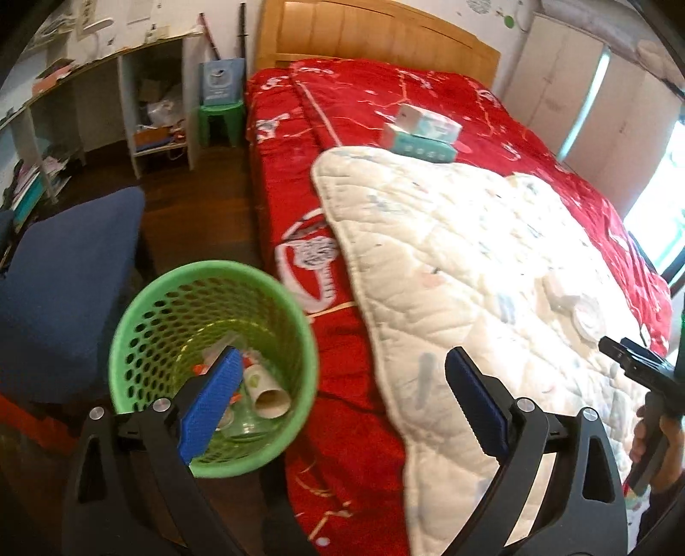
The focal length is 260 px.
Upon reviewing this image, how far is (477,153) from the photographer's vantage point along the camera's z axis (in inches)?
25.36

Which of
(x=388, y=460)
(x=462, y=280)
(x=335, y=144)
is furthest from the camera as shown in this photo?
(x=335, y=144)

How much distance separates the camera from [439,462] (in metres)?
0.164

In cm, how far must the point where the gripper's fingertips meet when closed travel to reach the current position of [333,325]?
16.1

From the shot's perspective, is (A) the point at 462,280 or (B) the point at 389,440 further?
(A) the point at 462,280

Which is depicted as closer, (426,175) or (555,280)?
(555,280)

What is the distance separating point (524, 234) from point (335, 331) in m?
0.384

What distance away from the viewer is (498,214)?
0.418 m

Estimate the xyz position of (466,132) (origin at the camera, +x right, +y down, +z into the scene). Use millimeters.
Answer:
(471, -555, 829)

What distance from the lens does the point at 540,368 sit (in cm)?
21.0

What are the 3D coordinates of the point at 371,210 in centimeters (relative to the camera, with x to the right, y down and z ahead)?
(3.5, -8.4, 33.1)

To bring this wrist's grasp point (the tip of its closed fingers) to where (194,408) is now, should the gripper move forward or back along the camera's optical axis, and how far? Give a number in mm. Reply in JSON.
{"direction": "back", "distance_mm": 62}

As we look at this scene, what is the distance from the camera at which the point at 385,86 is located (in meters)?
0.980

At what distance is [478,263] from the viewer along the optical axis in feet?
0.931

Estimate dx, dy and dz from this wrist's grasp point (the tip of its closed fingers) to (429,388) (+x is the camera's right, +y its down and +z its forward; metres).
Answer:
(0.070, 0.058, 0.065)

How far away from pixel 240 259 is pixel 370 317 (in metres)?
0.759

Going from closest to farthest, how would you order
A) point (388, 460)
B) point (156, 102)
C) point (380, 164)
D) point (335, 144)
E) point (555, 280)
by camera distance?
point (388, 460)
point (555, 280)
point (380, 164)
point (335, 144)
point (156, 102)

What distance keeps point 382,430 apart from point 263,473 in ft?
1.613

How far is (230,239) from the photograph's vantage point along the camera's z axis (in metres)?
0.947

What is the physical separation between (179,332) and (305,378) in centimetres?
24.9

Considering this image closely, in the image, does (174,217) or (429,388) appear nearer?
(429,388)

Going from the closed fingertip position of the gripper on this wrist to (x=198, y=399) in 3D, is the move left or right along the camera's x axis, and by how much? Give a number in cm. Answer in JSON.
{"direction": "left", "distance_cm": 5.0}

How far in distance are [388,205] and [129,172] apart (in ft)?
5.308

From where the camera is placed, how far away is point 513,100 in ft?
5.056

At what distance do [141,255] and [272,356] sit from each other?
405mm

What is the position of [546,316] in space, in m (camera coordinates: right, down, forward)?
(0.277, 0.055, 0.282)

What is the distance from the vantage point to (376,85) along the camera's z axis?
963 millimetres
